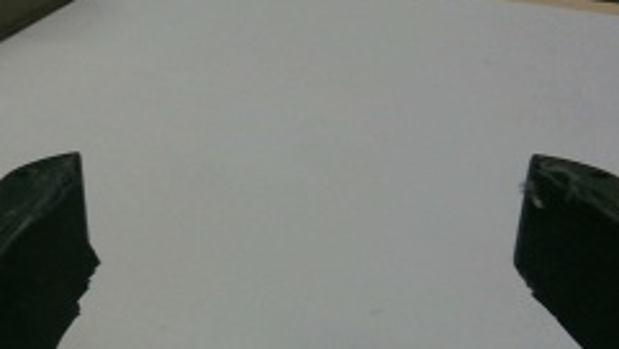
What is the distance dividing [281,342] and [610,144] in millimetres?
207

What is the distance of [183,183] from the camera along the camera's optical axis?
0.257 meters

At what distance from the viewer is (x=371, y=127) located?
30.2 cm

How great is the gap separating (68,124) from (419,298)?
8.01 inches

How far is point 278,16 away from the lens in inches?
16.64

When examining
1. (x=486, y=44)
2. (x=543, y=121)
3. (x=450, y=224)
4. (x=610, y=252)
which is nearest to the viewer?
(x=610, y=252)

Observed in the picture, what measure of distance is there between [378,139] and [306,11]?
17.8 centimetres

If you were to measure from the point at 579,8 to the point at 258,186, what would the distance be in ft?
1.225

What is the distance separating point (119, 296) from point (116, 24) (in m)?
0.265

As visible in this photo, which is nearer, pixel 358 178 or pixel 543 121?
pixel 358 178

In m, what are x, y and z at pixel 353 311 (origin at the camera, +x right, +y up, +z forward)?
(0.015, -0.049, 0.205)

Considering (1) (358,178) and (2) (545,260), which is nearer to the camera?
(2) (545,260)

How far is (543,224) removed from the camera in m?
0.093

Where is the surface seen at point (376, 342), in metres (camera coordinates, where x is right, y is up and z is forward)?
(0.022, -0.057, 0.195)

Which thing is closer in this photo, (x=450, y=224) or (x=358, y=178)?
(x=450, y=224)

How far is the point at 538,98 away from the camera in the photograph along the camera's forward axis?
334mm

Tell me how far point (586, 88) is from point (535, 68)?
1.33 inches

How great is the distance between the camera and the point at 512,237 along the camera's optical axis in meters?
0.241

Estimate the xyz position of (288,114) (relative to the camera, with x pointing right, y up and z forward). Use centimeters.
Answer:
(-1.2, 3.4, 31.0)

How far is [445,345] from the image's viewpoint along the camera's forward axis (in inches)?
7.72

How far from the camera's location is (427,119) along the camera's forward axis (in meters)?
0.311

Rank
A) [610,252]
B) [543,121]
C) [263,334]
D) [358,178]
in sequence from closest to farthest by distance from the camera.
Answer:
[610,252] → [263,334] → [358,178] → [543,121]

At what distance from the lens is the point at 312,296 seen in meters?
0.209
